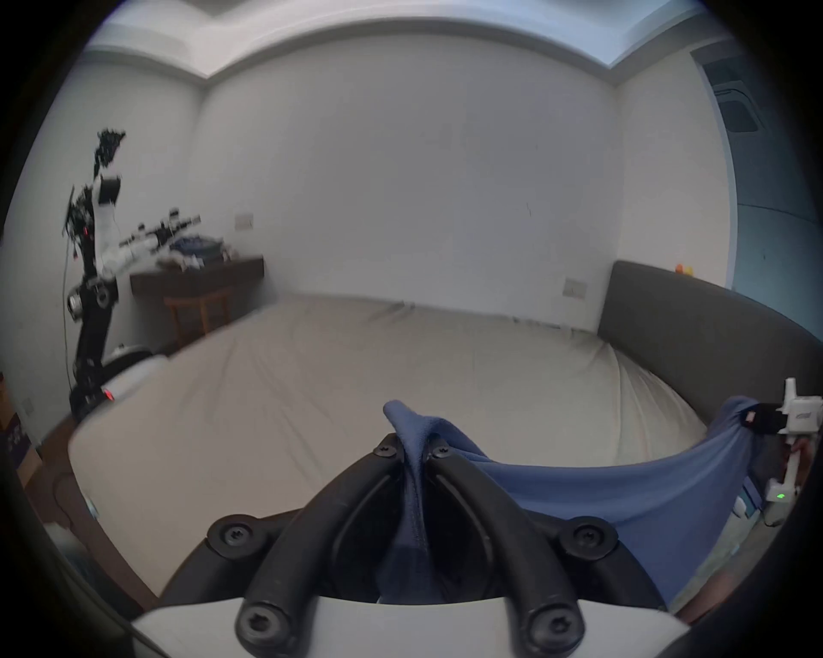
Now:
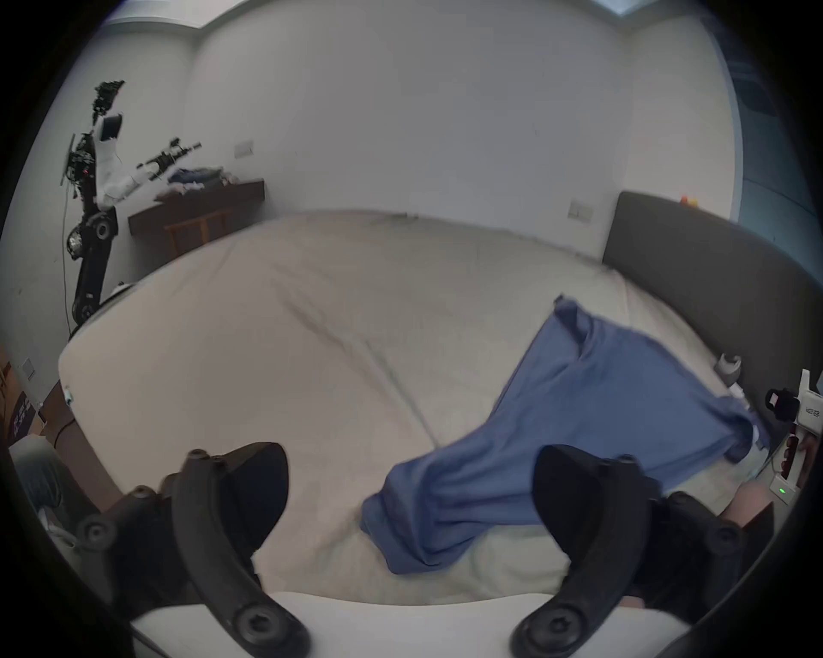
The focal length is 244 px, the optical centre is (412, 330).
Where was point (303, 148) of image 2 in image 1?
[302, 228]
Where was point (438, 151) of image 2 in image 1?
[434, 237]
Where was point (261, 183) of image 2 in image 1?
[261, 260]
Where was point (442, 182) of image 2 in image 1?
[438, 269]
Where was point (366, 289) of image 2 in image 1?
[361, 435]
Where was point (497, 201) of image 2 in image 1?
[491, 286]
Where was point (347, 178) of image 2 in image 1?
[345, 263]
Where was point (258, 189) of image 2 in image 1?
[257, 269]
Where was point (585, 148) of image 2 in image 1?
[579, 222]
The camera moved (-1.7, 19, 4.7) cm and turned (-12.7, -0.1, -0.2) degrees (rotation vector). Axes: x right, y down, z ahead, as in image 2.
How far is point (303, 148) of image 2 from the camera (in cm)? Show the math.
In image 1: (302, 228)
Lens distortion: too large to triangulate
Estimated depth ≈ 109.3 cm
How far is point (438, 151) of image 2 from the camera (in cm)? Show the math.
In image 1: (434, 237)
Lens distortion: too large to triangulate
Estimated depth ≈ 107.9 cm
